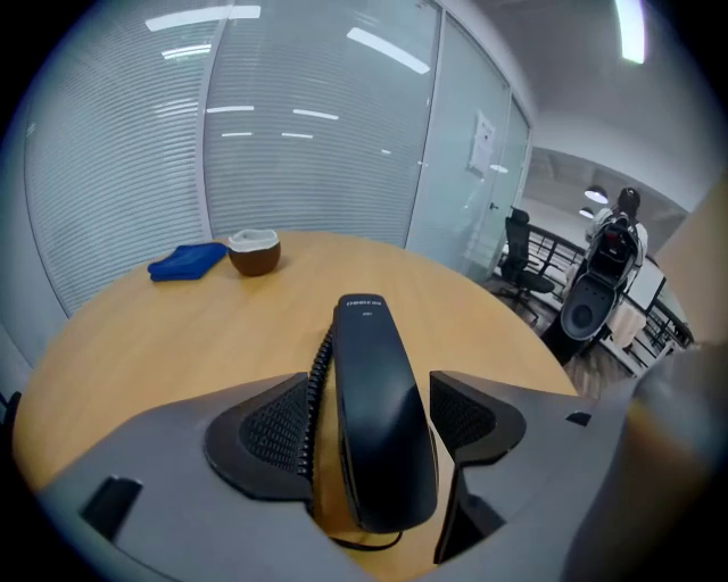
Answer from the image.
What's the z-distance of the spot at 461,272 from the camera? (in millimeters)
1730 millimeters from the camera.
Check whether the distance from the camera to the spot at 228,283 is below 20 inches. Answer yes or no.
yes
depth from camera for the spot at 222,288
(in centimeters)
Approximately 24.0 centimeters.
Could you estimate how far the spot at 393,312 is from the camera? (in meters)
I'd say 0.246 meters.
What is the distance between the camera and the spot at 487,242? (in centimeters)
Somewhere near 176.5 centimeters.
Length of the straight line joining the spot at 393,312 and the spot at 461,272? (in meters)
approx 1.803 meters
